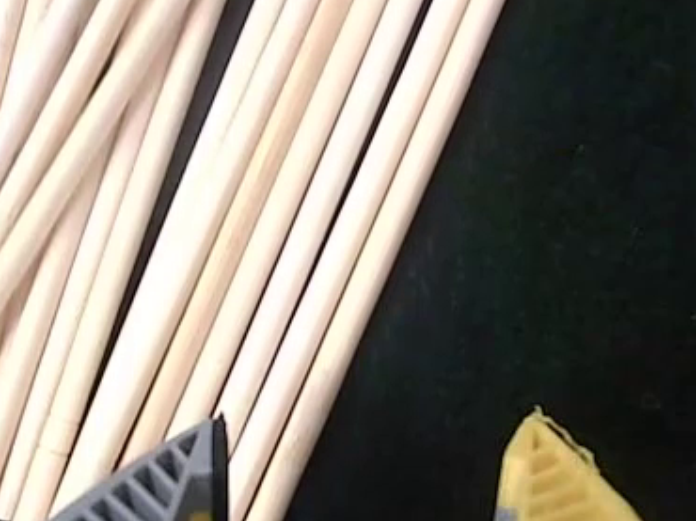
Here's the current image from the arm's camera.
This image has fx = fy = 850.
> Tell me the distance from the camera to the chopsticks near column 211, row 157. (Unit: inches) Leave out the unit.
6.2
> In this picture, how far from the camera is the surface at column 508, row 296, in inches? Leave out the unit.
5.8
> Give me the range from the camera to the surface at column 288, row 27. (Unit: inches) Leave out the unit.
6.2
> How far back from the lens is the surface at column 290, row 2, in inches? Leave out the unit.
6.2
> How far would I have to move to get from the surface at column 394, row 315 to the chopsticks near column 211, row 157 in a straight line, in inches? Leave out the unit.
1.8
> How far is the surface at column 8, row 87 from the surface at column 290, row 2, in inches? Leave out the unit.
2.2
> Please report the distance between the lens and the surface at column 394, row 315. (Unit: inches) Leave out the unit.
5.8
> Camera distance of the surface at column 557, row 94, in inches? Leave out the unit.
6.0
